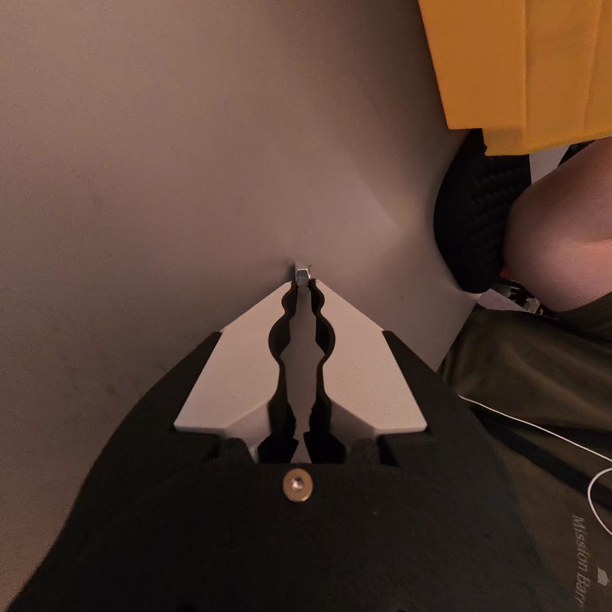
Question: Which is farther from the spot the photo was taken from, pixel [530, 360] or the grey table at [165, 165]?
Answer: Pixel [530, 360]

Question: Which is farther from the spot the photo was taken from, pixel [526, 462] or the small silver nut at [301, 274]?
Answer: Pixel [526, 462]

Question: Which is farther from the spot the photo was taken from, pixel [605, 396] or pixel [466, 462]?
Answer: Pixel [605, 396]

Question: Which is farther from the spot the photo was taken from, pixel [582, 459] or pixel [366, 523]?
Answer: Pixel [582, 459]

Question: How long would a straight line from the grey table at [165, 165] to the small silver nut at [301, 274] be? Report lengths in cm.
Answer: 8 cm

